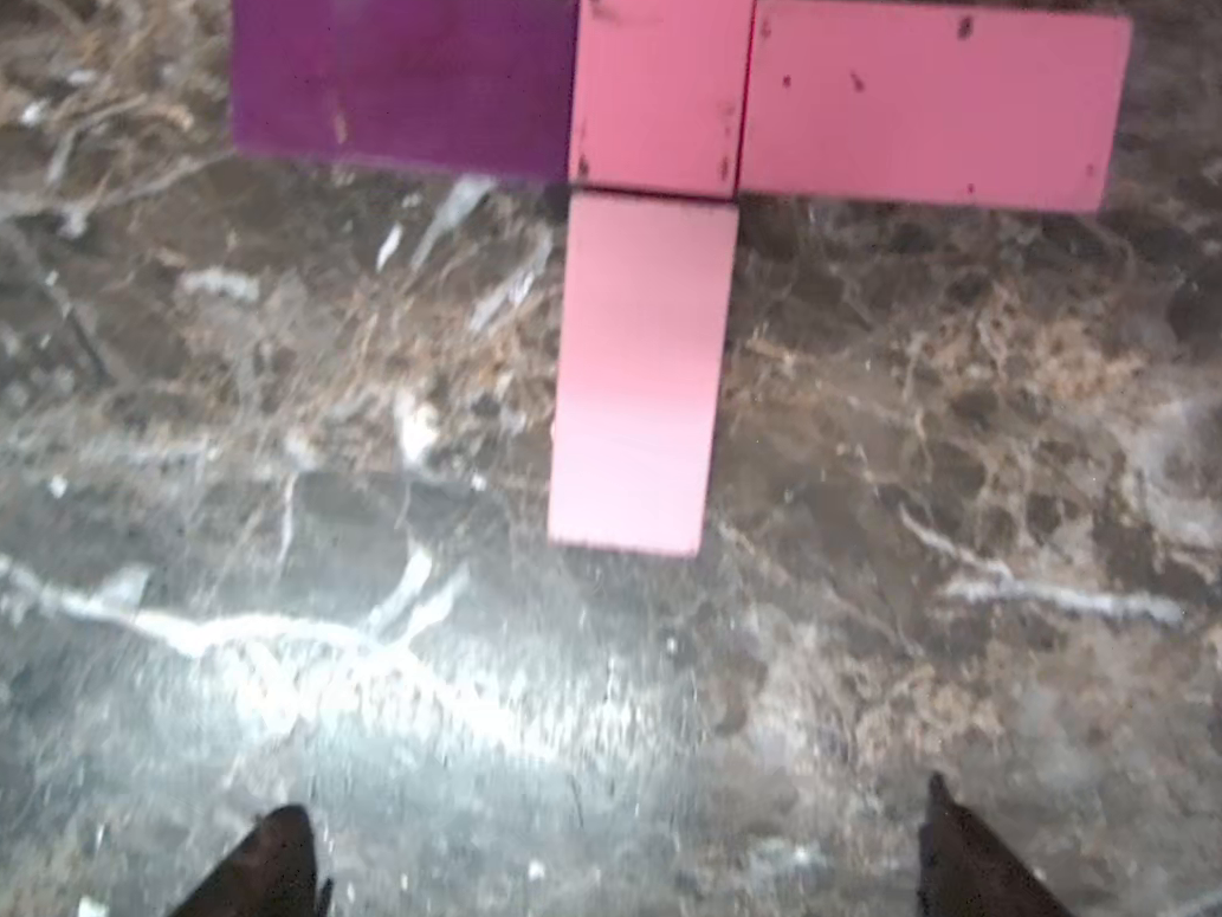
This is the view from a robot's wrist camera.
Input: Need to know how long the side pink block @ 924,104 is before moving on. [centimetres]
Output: 6.0 cm end to end.
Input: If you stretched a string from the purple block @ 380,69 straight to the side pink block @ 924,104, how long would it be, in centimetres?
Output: About 9.3 cm.
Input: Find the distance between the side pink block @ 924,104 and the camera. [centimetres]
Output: Somewhere near 13.3 cm.
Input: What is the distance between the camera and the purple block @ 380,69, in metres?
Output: I'd say 0.138 m.
